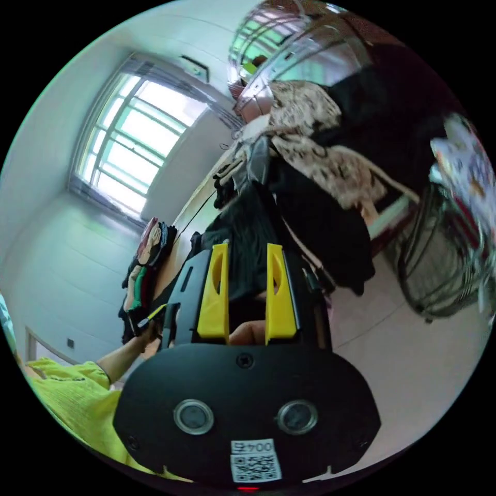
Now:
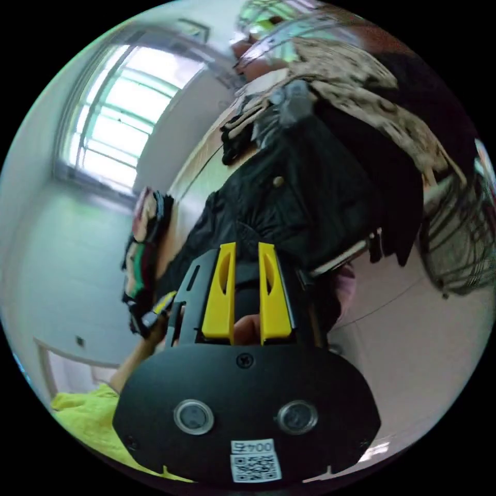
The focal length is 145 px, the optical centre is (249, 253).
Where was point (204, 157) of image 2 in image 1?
[205, 195]
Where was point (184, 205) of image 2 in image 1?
[185, 236]
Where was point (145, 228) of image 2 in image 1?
[149, 253]
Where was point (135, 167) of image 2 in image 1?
[144, 195]
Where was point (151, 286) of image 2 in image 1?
[148, 305]
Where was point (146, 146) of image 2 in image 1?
[156, 178]
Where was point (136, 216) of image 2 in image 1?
[142, 242]
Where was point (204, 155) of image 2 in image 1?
[205, 193]
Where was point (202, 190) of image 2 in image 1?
[198, 227]
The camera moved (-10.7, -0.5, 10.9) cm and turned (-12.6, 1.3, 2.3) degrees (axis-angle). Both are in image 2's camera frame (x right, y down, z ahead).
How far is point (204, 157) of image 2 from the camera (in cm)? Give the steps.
Match in image 1: (205, 195)
Lens distortion: too large to triangulate
Estimated depth ≈ 94.2 cm
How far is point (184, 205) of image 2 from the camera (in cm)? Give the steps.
Match in image 1: (185, 236)
Lens distortion: too large to triangulate
Estimated depth ≈ 89.0 cm
